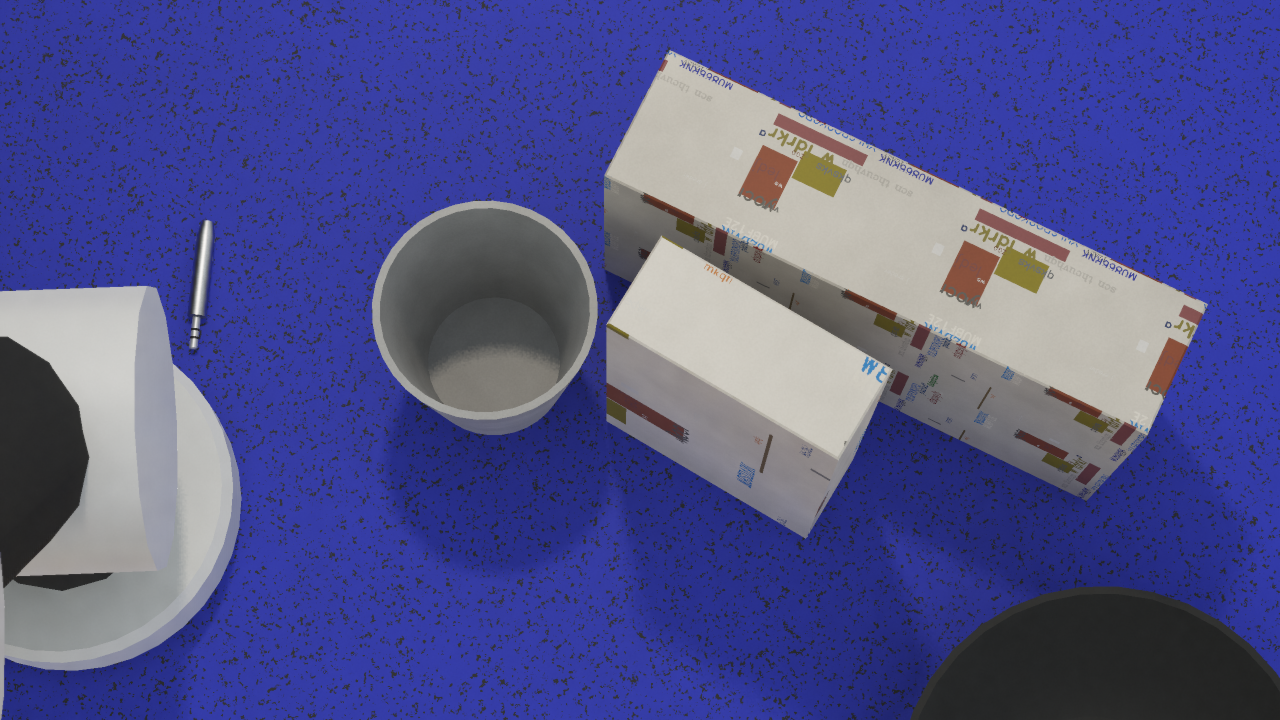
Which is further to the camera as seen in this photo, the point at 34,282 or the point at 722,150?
the point at 34,282

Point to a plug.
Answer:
(201, 278)

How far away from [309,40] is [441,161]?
0.078 metres

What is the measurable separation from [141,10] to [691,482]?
1.023 feet

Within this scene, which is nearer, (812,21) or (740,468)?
(740,468)

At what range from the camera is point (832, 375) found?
3.407 feet

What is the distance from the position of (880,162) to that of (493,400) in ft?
0.696

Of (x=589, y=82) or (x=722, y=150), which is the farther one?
(x=589, y=82)

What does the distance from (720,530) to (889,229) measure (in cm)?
17.7

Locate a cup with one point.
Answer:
[485, 314]

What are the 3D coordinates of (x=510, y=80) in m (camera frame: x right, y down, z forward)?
(-0.055, -0.119, 1.245)

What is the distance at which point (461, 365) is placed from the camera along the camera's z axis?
121.3 centimetres

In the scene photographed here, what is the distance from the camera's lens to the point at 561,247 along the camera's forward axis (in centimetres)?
113.7

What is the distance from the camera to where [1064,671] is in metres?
1.181

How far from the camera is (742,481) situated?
116.6 cm

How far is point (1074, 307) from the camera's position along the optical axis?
42.52 inches

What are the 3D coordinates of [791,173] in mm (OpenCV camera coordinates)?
(57, -70, 1090)

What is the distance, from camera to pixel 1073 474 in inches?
46.29

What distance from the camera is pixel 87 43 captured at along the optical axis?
1.247 m
